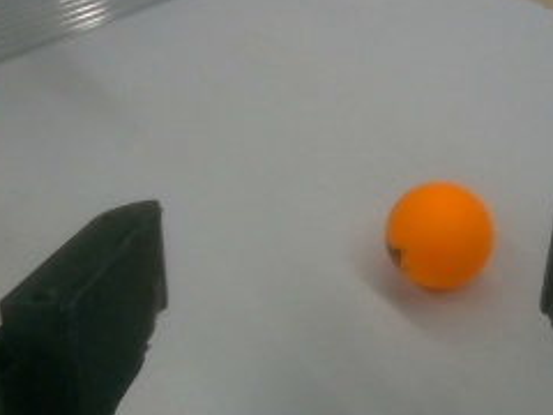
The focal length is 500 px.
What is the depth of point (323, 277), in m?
0.207
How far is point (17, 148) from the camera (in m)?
0.259
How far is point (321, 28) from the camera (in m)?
0.335
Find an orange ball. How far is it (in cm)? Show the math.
Location: (438, 236)
Endpoints: (402, 273), (478, 196)
Span in pixels = √((478 − 402)² + (273 − 196)²) = 108 px
Actual span ≈ 4.0 cm
Depth = focal length × actual span / span in pixels = 500 × 4.0 / 108 = 18.5 cm
